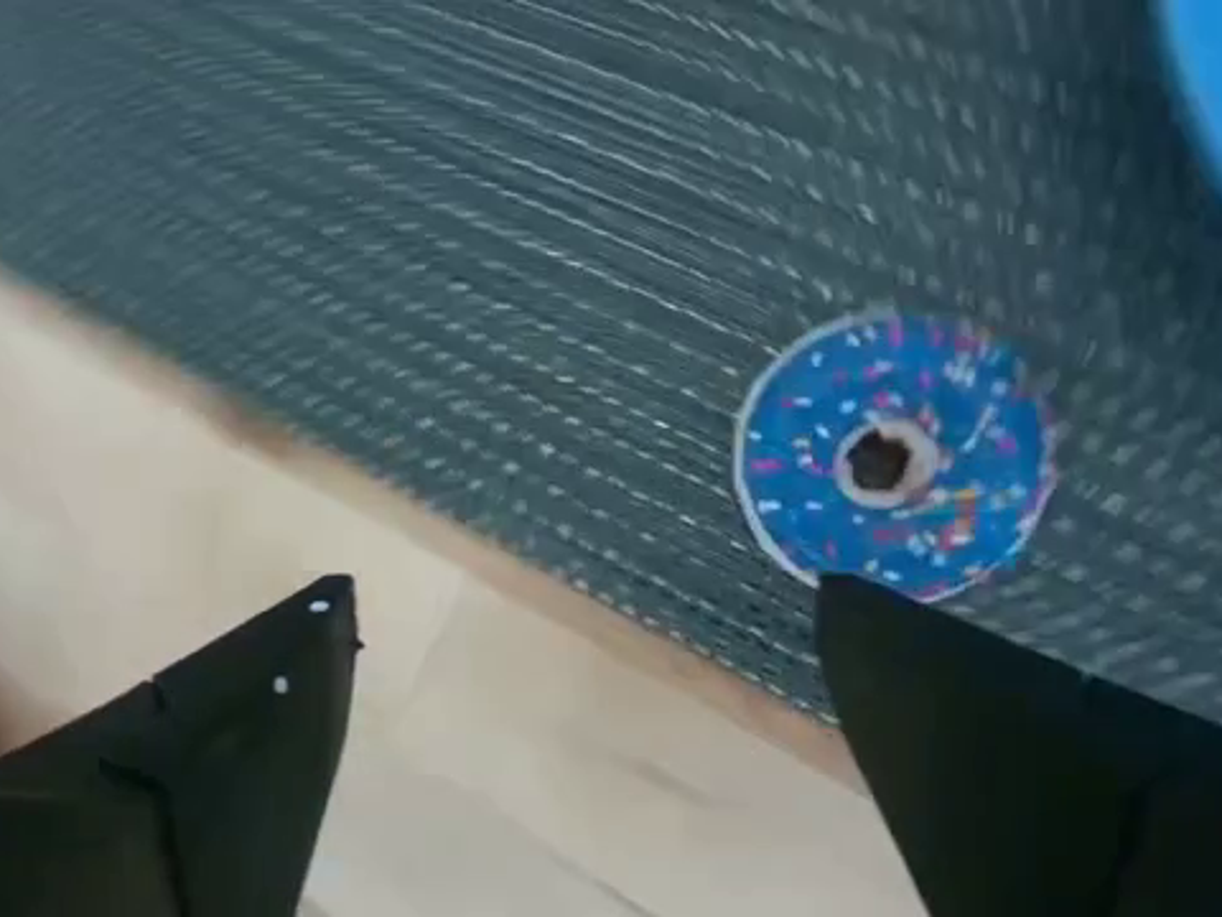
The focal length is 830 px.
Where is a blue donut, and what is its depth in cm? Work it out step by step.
Position in the image: (894, 472)
Endpoints: (740, 433), (1053, 475)
Size in the image = √((1053 - 740)² + (475 - 433)²) = 316 px
Physical size ≈ 5.2 cm
Depth = focal length × physical size / size in the image = 830 × 5.2 / 316 = 13.7 cm
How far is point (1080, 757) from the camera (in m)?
0.064
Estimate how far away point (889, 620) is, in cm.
9.0
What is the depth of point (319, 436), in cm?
17.8
